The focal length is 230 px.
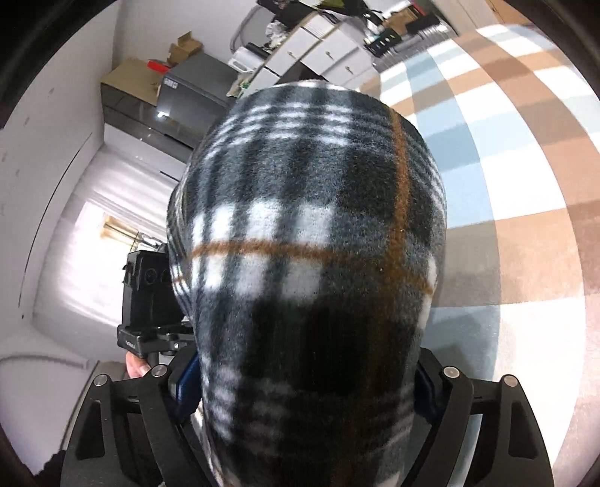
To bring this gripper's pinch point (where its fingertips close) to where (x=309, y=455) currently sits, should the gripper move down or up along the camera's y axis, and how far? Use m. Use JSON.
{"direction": "down", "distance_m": 0.024}

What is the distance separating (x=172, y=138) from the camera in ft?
6.446

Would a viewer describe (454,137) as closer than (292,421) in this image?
No

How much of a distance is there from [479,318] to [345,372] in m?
0.083

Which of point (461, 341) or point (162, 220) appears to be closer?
point (461, 341)

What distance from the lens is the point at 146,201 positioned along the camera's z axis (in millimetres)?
2648

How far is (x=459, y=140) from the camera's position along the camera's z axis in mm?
137

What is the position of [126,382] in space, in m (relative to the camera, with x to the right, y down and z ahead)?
(-0.077, 0.052, 0.065)

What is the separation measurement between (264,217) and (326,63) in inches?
57.42

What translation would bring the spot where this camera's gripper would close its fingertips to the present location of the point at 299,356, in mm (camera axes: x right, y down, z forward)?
(-3, -13, -75)

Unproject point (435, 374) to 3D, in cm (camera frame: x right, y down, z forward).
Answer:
(5.3, 4.7, 7.7)

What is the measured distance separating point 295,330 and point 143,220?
11.468 feet

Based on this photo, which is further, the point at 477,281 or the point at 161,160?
the point at 161,160

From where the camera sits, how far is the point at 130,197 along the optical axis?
8.190 ft

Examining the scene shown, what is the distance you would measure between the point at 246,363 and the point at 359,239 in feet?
0.140

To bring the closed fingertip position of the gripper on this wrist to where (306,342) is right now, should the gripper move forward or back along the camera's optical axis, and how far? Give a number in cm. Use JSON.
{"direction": "back", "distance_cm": 7.5}

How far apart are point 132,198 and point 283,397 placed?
11.876 ft

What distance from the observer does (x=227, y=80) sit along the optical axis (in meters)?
1.387

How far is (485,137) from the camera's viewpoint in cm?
11.8

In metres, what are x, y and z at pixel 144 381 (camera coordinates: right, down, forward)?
(-0.064, 0.048, 0.065)

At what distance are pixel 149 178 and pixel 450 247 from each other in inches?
145.88

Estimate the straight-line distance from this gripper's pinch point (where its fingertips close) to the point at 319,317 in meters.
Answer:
0.079

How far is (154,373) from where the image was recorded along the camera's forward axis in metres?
0.071

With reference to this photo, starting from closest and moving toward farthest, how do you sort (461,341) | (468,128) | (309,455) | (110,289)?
1. (309,455)
2. (461,341)
3. (468,128)
4. (110,289)

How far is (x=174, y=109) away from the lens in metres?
1.434

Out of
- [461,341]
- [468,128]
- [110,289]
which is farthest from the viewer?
[110,289]

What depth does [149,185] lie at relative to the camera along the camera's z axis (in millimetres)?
2669
